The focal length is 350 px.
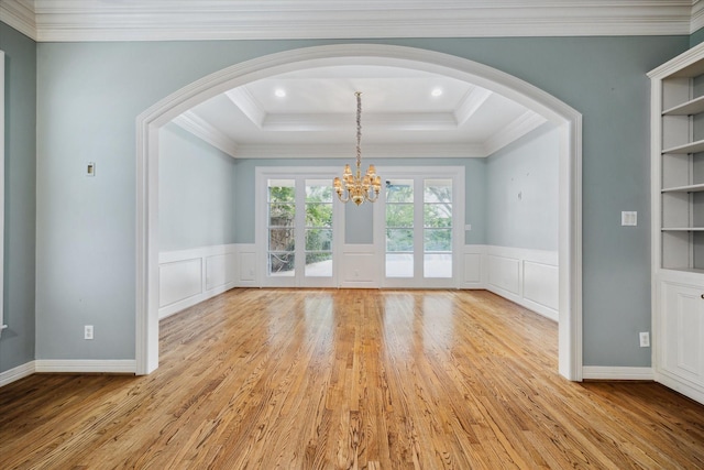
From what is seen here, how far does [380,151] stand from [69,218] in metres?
5.15

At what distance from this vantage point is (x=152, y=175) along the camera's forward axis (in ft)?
9.66

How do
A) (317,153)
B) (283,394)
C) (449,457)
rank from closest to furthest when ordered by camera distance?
1. (449,457)
2. (283,394)
3. (317,153)

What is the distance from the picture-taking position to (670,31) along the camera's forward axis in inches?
109

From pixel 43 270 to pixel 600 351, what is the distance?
451 cm

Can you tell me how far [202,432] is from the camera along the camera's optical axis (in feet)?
6.62

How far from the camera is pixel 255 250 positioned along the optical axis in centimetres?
707

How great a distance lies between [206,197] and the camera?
19.2 feet

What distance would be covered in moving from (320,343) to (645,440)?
2.54 meters

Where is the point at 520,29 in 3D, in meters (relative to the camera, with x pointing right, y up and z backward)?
(1.35, 1.64, -2.80)

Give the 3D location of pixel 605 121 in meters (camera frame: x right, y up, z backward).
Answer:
(2.02, 0.90, -2.79)

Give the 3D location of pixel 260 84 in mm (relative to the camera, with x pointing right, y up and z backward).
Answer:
(-1205, 1976, -4609)

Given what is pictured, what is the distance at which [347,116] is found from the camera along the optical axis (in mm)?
5859

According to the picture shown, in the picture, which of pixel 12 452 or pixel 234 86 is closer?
pixel 12 452

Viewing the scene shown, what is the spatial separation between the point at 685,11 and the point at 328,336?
13.7 ft

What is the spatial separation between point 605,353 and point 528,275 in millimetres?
2658

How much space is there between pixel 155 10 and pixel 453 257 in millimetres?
5923

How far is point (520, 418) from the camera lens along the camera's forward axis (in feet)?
7.12

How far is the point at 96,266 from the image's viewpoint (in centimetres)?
287

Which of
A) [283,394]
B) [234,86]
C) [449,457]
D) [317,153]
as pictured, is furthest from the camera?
[317,153]

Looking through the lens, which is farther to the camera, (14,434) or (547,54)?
(547,54)

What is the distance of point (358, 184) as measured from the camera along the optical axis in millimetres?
5574
